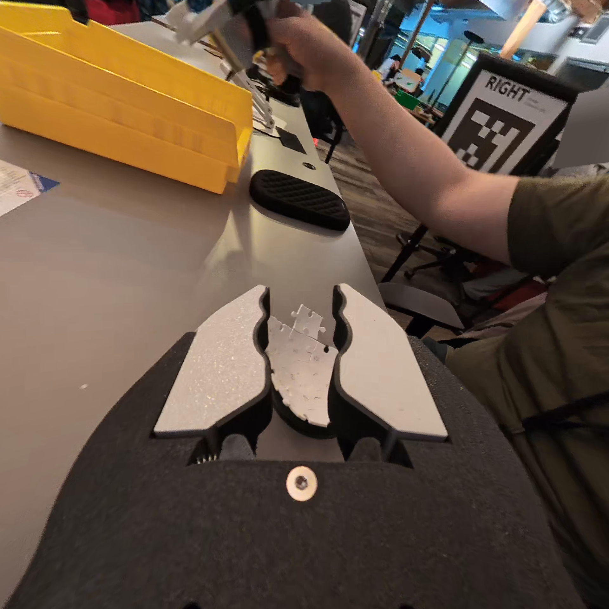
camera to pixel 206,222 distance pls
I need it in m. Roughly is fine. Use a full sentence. Relative to the camera, pixel 206,222 sits at a depth of 0.33 metres.
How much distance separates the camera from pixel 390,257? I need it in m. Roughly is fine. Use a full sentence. From the viewpoint of this photo, pixel 390,257 is 2.03 metres away.
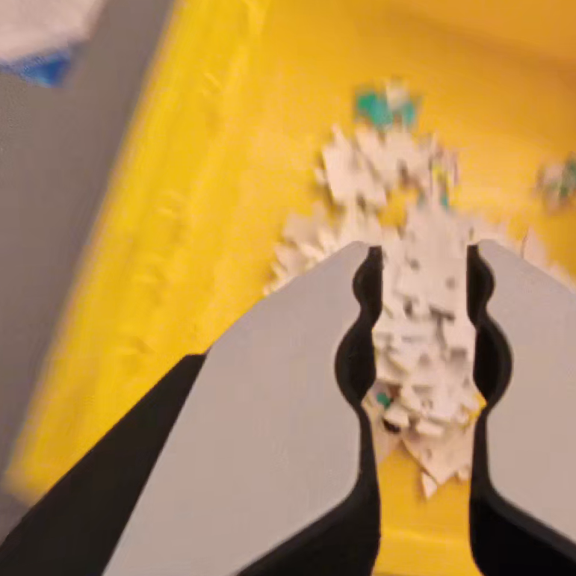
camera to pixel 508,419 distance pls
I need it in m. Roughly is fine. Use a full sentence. Relative to the camera, pixel 508,419 sits at a depth of 0.08 metres.
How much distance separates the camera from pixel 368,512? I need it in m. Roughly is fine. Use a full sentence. From the viewpoint of this photo, pixel 368,512 is 0.07 metres away.
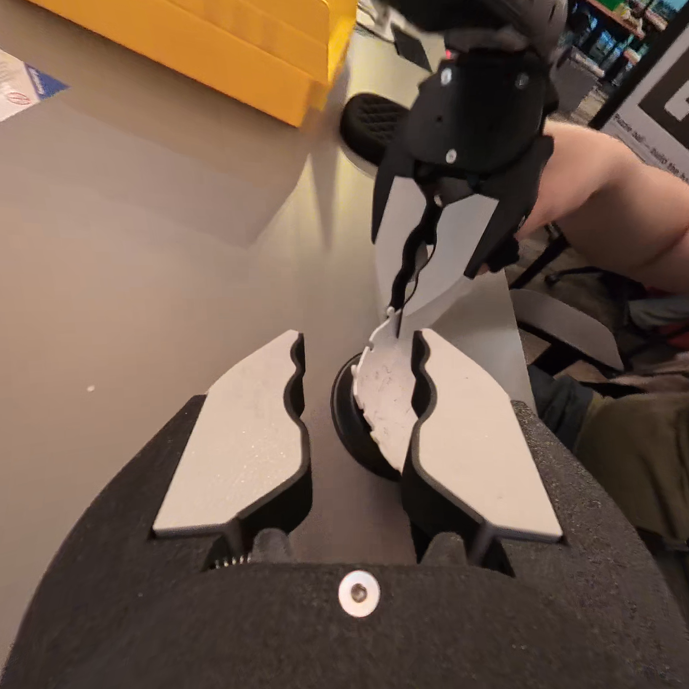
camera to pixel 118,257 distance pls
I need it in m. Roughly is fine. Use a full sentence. Relative to the camera, pixel 118,257 sits at a depth of 0.21 metres.
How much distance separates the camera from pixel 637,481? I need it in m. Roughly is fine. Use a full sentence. From the viewpoint of this photo, pixel 637,481 is 0.31 metres away.
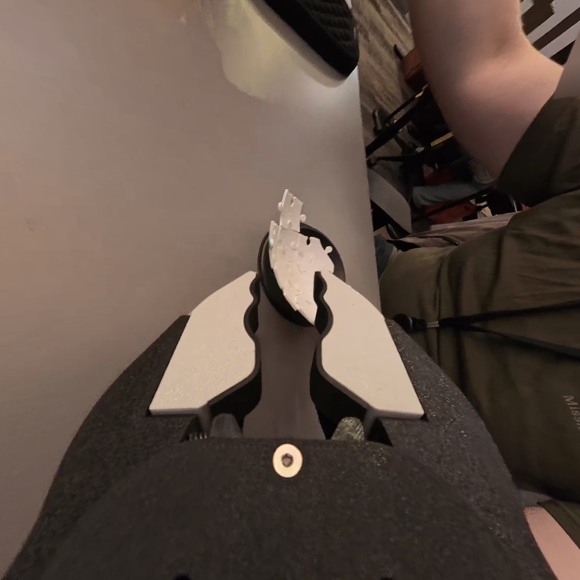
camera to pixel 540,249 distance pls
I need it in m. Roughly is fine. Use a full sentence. Relative to the camera, pixel 540,249 sits at a depth of 0.30 metres.
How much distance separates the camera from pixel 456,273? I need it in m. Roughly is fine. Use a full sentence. From the viewpoint of this photo, pixel 456,273 is 0.37 metres away.
